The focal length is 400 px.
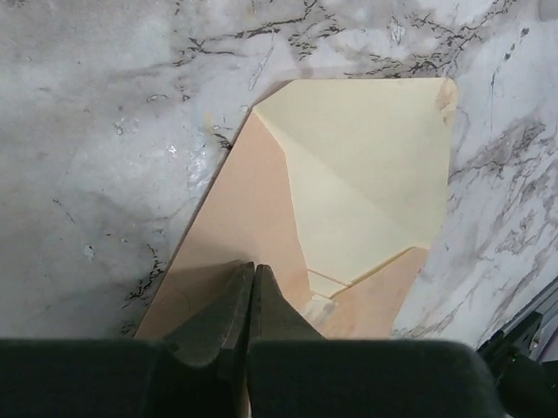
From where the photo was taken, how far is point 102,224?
0.367 feet

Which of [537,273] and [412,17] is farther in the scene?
[537,273]

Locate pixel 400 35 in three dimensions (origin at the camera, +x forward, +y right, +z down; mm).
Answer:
(168, 51, -72)

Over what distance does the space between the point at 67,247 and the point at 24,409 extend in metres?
0.087

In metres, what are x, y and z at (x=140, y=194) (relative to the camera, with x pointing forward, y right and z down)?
(0.116, -0.041, -0.004)

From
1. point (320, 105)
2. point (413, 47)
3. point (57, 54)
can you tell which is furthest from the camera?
point (413, 47)

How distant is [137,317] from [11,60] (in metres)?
0.080

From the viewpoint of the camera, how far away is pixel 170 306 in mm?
134

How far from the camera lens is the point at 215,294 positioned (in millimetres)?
145

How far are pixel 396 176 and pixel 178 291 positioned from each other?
11.8cm

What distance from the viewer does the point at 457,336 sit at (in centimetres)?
32.9

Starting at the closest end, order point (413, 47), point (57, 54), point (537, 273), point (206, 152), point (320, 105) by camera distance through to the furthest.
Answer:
point (57, 54)
point (206, 152)
point (320, 105)
point (413, 47)
point (537, 273)

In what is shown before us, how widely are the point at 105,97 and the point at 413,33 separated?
0.133 metres

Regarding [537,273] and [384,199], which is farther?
[537,273]

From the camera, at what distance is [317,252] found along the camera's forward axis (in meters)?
0.174

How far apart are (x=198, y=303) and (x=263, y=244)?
3.3cm

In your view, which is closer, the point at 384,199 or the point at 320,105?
the point at 320,105

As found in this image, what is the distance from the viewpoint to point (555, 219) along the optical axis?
1.329 feet

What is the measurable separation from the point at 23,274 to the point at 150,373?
88 mm

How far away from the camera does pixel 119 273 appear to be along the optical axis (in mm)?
119

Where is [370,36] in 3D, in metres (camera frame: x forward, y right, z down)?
(0.157, 0.036, -0.067)

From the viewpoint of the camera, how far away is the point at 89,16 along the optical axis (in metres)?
0.095

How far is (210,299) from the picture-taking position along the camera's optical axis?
14.4cm
